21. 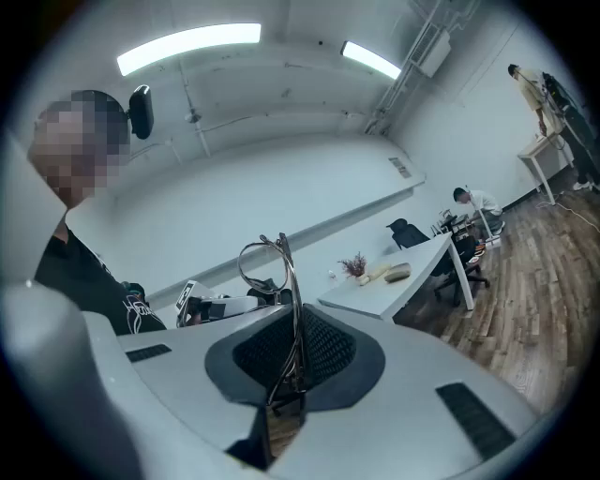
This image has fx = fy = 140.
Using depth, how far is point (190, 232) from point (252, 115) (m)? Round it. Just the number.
1.6
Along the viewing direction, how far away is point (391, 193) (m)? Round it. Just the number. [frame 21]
2.0
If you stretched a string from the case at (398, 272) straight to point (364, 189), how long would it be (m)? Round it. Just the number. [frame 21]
1.5
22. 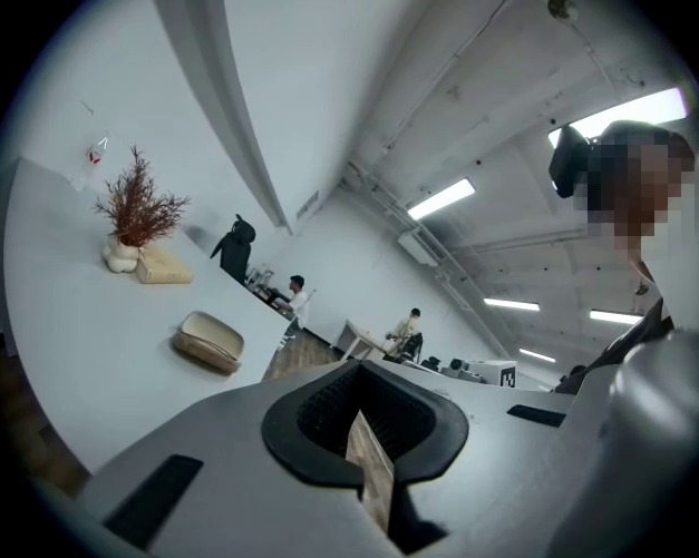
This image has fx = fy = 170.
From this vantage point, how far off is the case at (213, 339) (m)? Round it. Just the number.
0.4
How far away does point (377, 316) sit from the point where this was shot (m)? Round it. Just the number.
3.6
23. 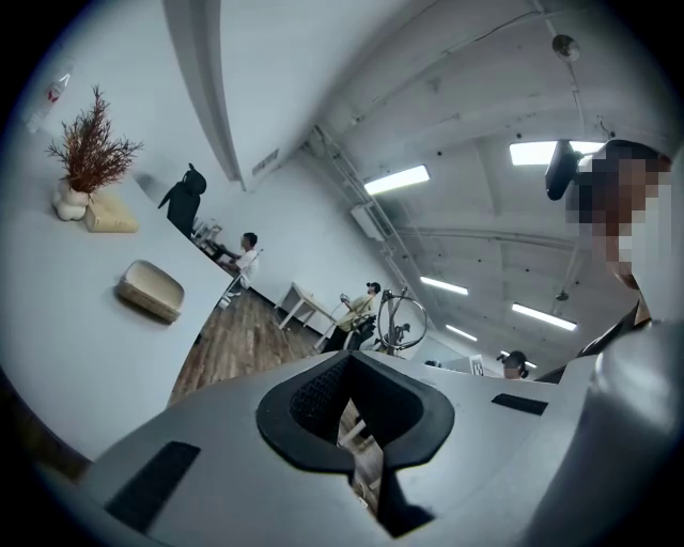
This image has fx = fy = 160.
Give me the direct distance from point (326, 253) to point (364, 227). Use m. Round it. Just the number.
1.1
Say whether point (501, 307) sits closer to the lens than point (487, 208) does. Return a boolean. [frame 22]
false
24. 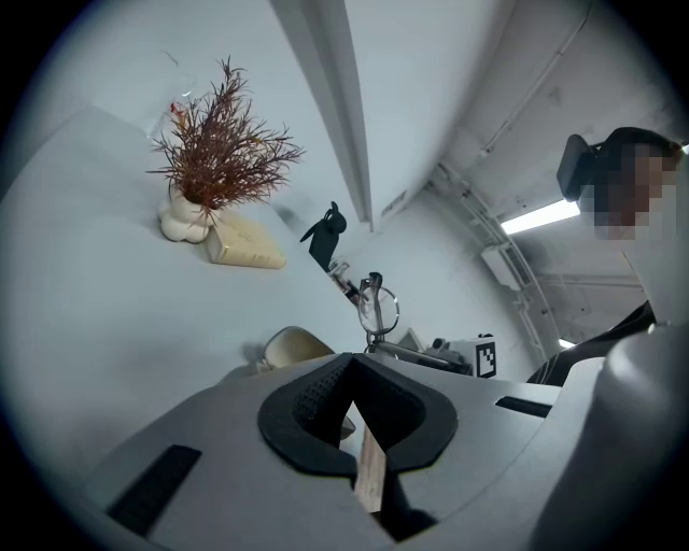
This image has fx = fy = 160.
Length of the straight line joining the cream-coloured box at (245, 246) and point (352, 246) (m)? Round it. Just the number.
2.7
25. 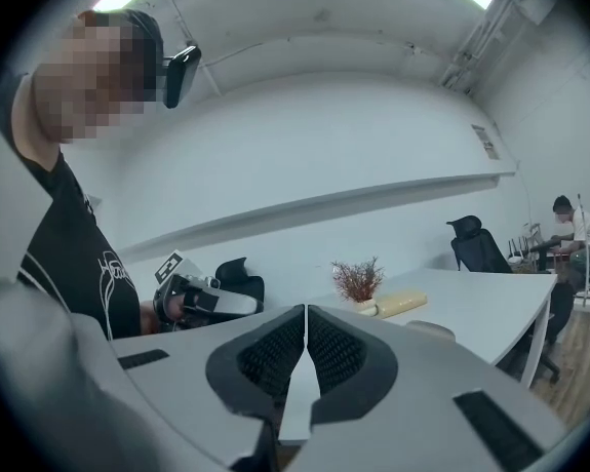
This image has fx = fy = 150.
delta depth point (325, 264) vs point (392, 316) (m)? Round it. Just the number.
0.6
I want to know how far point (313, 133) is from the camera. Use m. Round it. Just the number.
1.1
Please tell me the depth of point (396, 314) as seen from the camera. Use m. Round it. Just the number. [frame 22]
3.7
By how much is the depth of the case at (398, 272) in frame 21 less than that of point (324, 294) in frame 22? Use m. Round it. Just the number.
2.6
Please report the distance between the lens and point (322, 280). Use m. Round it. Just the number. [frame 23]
3.7
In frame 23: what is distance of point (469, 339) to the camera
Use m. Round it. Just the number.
4.7
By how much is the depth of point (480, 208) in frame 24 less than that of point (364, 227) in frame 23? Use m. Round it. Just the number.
1.4
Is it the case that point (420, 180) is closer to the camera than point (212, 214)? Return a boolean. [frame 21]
false
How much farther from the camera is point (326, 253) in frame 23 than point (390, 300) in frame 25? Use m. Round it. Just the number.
3.0
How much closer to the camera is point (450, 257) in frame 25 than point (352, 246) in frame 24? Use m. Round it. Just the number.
1.9
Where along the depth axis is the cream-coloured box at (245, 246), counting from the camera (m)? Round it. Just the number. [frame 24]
0.3
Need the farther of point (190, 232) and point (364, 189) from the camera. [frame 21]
point (364, 189)
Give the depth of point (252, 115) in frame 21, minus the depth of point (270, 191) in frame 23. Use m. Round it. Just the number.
-1.3
